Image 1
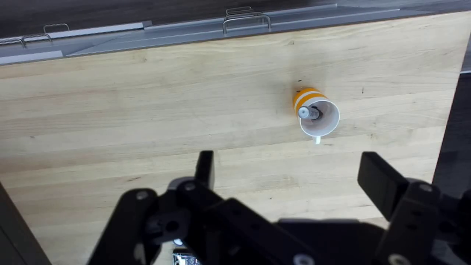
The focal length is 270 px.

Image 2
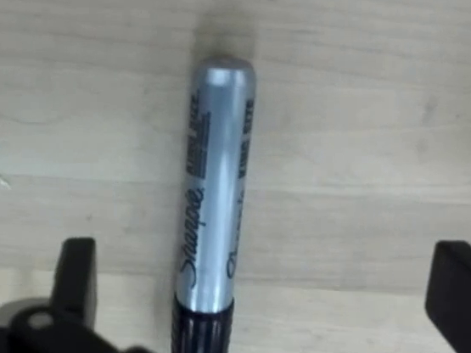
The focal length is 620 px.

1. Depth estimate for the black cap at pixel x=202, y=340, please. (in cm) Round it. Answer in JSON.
{"value_cm": 23}
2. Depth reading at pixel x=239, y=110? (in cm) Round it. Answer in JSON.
{"value_cm": 20}
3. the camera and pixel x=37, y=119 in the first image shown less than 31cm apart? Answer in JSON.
{"value": false}
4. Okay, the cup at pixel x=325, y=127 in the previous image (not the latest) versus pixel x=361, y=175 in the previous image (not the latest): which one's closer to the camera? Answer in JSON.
{"value": "pixel x=361, y=175 in the previous image (not the latest)"}
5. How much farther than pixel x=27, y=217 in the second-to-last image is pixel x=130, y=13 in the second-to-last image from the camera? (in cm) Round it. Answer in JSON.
{"value_cm": 65}
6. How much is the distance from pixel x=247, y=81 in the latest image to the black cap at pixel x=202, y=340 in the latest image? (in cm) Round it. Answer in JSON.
{"value_cm": 10}
